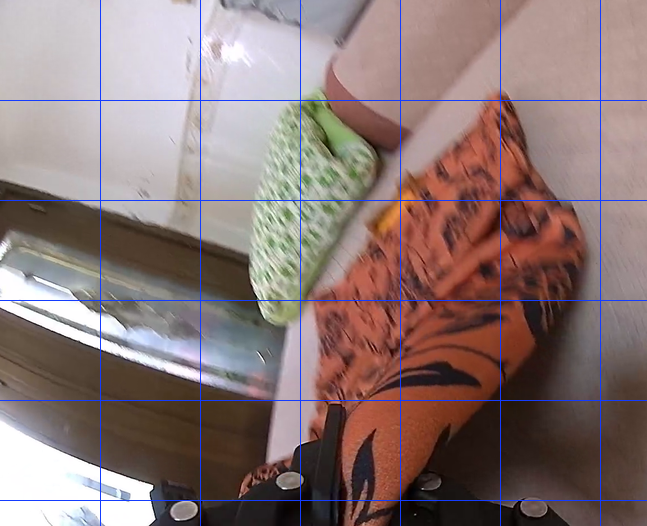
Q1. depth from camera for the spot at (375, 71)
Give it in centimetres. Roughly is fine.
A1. 63 centimetres

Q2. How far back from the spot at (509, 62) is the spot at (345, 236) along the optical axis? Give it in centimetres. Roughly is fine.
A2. 41 centimetres

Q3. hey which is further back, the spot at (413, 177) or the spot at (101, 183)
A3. the spot at (101, 183)

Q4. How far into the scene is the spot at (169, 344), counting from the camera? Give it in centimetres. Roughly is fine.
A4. 118 centimetres

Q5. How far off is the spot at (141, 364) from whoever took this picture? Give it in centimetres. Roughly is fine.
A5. 108 centimetres

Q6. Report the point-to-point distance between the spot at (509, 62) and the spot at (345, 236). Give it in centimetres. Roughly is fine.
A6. 51 centimetres

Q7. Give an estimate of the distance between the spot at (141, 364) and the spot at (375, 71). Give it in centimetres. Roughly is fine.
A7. 116 centimetres

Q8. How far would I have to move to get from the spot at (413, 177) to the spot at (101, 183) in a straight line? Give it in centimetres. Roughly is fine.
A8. 148 centimetres

